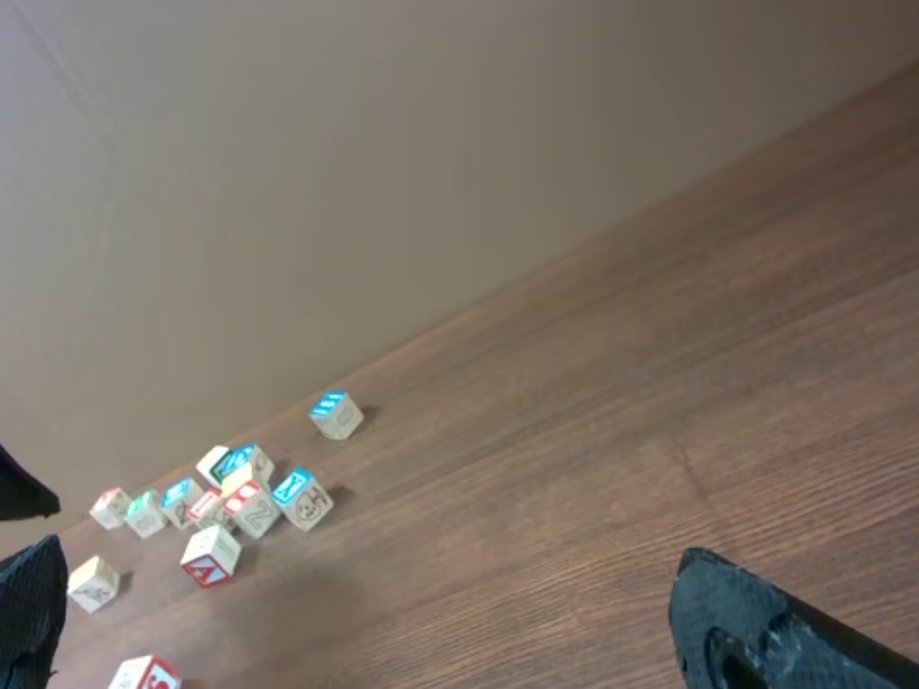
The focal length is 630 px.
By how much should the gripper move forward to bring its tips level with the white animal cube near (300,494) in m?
roughly 0.301m
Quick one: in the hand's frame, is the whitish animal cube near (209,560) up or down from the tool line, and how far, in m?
0.265m down
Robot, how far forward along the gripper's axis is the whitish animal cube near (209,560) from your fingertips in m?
roughly 0.285m
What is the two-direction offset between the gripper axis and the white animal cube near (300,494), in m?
0.052m to the left; 0.217m down
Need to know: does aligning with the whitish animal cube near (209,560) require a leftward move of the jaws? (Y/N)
Y
